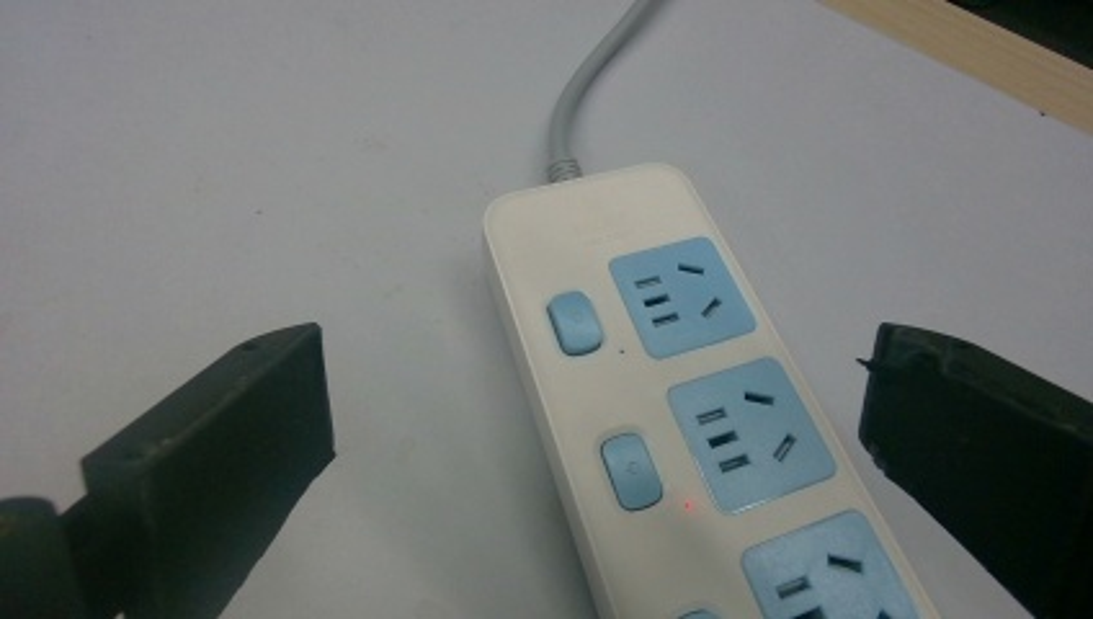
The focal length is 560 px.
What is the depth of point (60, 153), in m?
0.212
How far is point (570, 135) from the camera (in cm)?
22.9
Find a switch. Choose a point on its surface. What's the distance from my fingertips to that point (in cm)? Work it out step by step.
Where the fingertips would meet: pixel (589, 352), depth ≈ 11.2 cm
Switch: pixel (630, 470), depth ≈ 13.6 cm
Forward = object depth - fingertip depth = 13.6 - 11.2 = 2.4 cm
Right of the fingertips ≈ 1.2 cm
Down from the fingertips ≈ 3.1 cm
Straight-line distance = sqrt(forward^2 + right^2 + down^2) = sqrt(2.4^2 + 1.2^2 + 3.1^2) = 4.1 cm
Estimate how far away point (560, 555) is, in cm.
15.3
